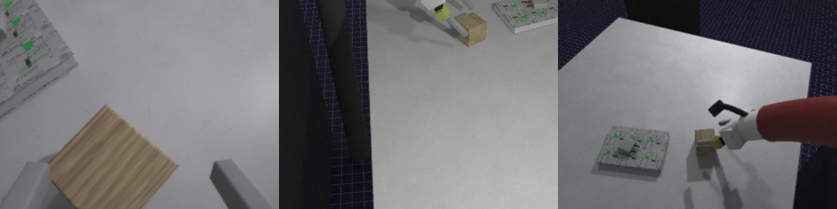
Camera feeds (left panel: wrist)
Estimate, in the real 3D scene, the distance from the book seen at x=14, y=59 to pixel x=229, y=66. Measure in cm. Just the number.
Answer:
22.3
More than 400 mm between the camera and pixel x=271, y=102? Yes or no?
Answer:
no
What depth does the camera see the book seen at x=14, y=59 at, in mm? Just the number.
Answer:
182
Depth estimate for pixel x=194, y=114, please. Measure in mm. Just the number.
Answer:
176
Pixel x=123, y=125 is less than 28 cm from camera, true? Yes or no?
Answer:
yes
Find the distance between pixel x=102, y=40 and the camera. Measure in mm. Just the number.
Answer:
210
